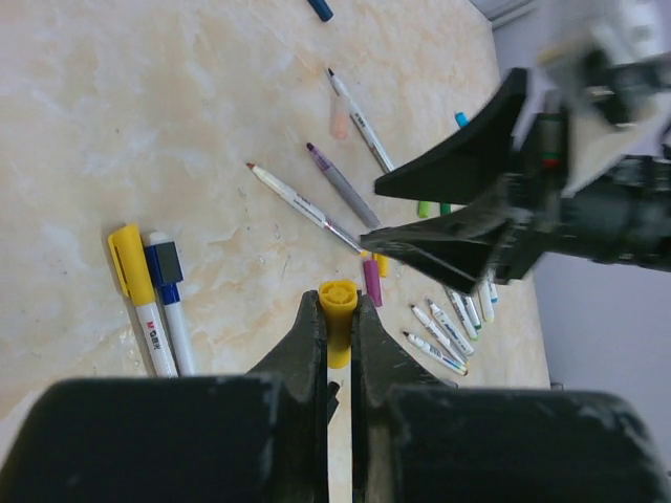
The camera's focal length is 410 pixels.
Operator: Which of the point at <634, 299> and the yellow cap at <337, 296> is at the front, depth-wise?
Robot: the yellow cap at <337, 296>
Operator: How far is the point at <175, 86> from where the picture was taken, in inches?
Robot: around 9.8 in
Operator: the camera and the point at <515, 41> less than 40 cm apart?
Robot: no
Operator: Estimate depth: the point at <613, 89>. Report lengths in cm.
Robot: around 13.9 cm
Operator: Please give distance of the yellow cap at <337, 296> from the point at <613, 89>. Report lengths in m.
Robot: around 0.118 m
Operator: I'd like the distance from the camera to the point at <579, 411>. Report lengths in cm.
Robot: around 3.3 cm
